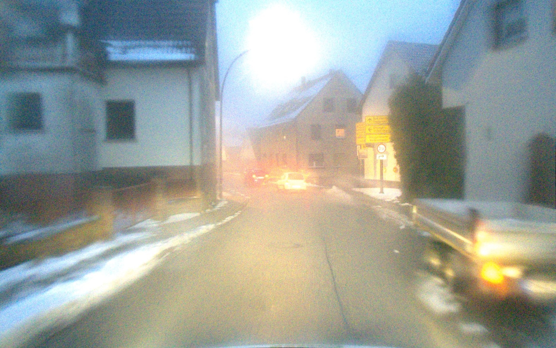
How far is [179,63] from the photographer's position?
14.7 meters

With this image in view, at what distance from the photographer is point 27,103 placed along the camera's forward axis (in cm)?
1399

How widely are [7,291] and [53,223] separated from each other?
3.07m

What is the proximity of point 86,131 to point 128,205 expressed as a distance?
12.9ft

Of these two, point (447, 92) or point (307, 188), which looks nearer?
point (447, 92)

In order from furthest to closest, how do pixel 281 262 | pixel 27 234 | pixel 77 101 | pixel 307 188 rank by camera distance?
pixel 307 188 → pixel 77 101 → pixel 281 262 → pixel 27 234

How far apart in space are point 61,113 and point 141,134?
299 centimetres

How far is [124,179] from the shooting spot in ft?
44.5

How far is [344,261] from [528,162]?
5958 millimetres

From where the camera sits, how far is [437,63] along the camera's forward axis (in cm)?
1504

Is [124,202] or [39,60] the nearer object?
[124,202]

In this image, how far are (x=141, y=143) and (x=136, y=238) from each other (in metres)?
5.85

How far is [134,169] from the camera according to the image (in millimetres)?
15195

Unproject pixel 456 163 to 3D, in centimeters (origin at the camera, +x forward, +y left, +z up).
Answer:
(1562, -581, 26)

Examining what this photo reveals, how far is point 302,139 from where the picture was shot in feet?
164

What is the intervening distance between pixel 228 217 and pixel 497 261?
10442 mm

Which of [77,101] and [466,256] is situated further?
[77,101]

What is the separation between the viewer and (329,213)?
17.6m

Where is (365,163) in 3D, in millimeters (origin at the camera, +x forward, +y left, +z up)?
(34614, -6128, 499)

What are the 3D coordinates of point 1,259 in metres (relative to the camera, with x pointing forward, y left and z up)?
(6.07, 3.64, -1.10)

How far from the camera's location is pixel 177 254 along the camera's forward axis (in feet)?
27.4

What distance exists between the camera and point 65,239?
7692 mm

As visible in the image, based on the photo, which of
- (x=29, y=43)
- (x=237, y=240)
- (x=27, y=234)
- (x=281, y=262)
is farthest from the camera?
(x=29, y=43)
